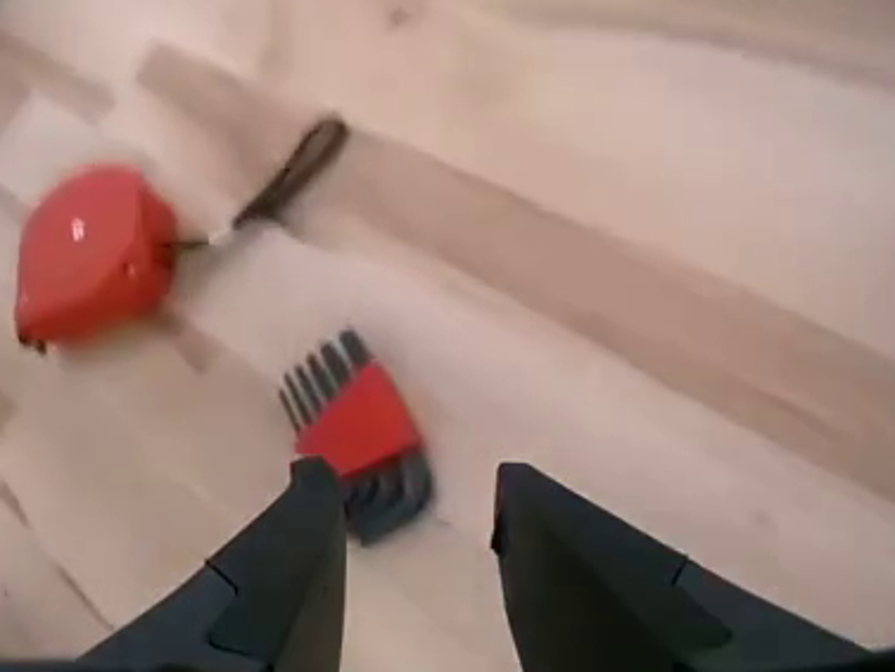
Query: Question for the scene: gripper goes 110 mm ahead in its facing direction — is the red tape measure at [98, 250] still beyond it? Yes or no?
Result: Yes
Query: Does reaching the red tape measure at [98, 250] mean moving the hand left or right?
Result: Confirmed: left.
